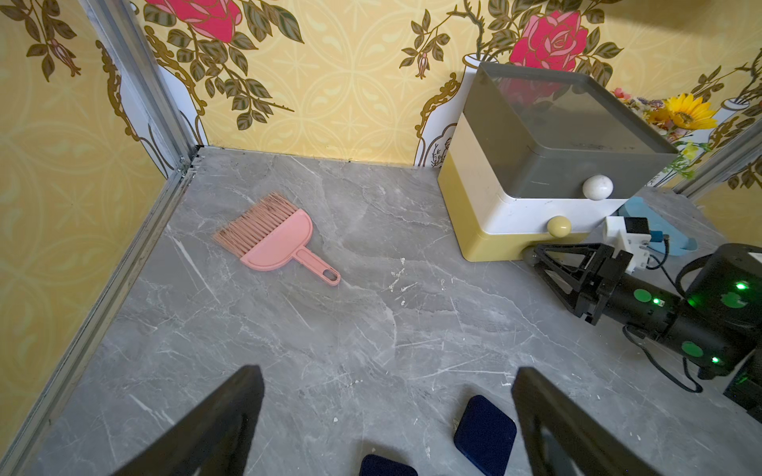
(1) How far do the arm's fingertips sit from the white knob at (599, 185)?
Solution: Approx. 34.3 centimeters
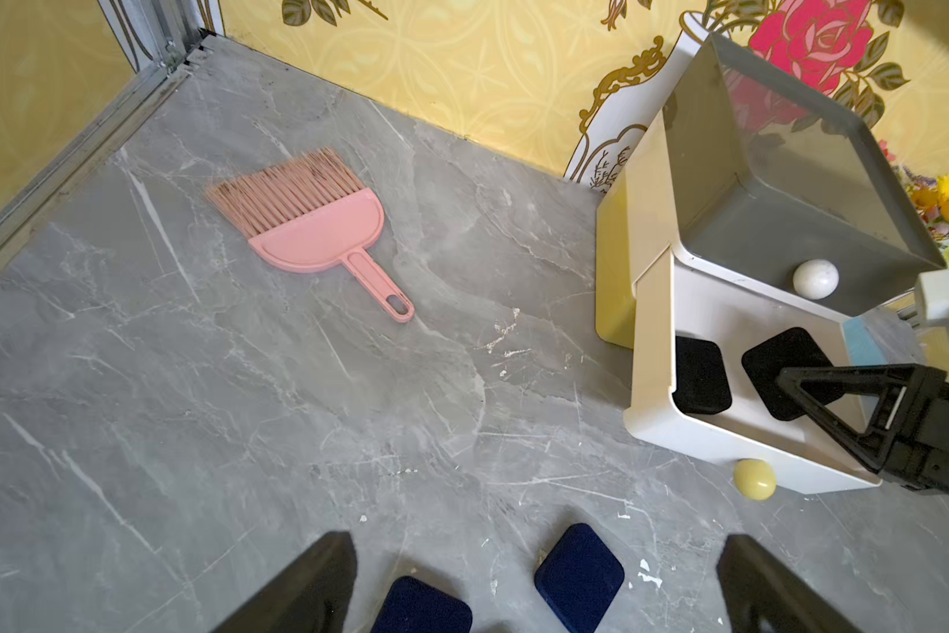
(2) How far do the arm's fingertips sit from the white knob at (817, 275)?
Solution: Approx. 31.3 centimeters
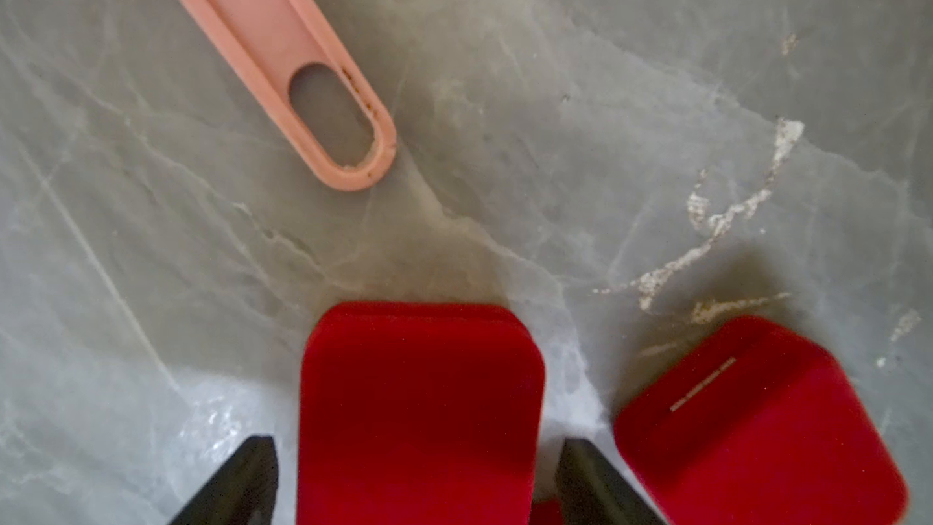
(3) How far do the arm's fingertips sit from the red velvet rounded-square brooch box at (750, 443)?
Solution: Approx. 8.2 centimeters
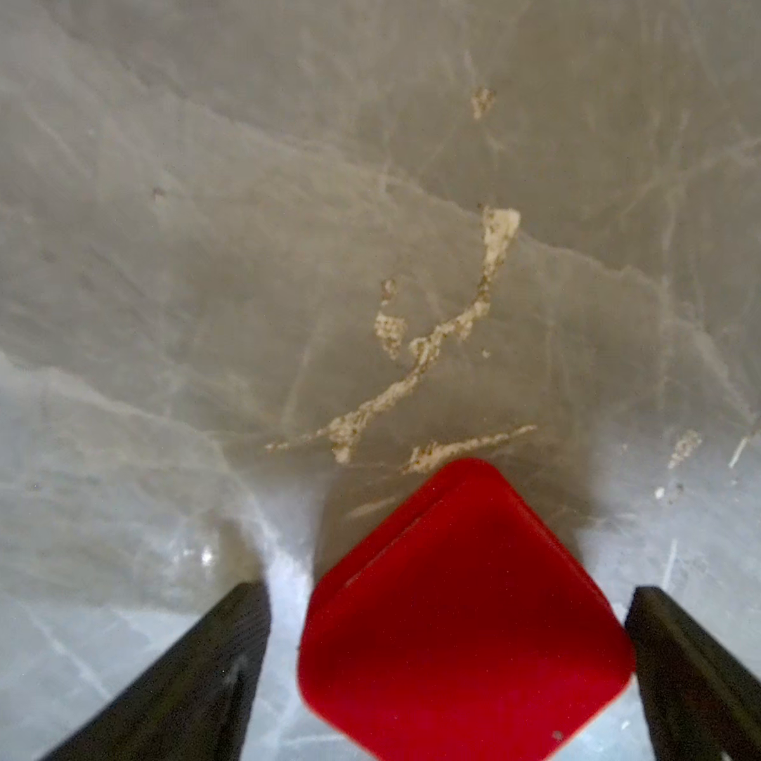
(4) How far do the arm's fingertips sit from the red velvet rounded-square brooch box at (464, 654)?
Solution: Approx. 1.3 centimeters
